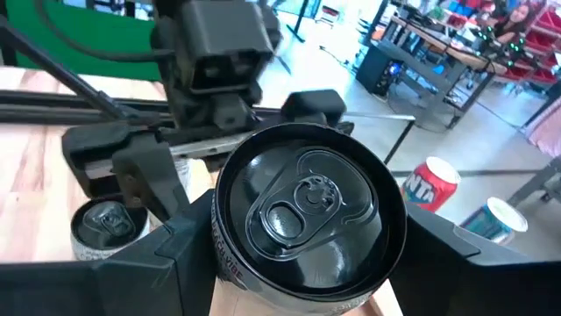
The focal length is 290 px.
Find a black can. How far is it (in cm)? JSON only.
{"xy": [310, 214], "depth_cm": 7.6}
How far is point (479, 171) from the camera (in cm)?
282.7
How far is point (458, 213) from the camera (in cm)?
215.9
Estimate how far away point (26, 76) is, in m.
0.564
